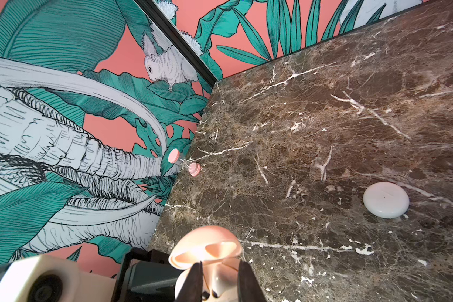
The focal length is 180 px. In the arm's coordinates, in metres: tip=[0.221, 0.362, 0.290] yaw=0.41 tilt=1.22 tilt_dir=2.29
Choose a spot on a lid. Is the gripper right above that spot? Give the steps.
Lid: at (210, 243)
Spot straight below the gripper: (335, 295)
Offset right in the picture: about -0.007 m
Offset up in the picture: about 0.015 m
Picture right, in the arm's axes = (cos(yaw), sin(yaw)) = (cos(0.41), sin(0.41)) = (0.917, 0.399)
Picture up, in the arm's axes = (-sin(yaw), cos(yaw)) = (-0.399, 0.917)
Move = offset right * picture right + offset up * picture up = -0.007 * (0.917, 0.399) + 0.015 * (-0.399, 0.917) = (-0.012, 0.011) m
Goal = tip + move = (0.221, 0.362) + (-0.012, 0.011) = (0.209, 0.373) m
Length of the move = sqrt((-0.012)^2 + 0.011^2) = 0.016 m
Lined up (within 0.02 m)? 0.016 < 0.02, so yes
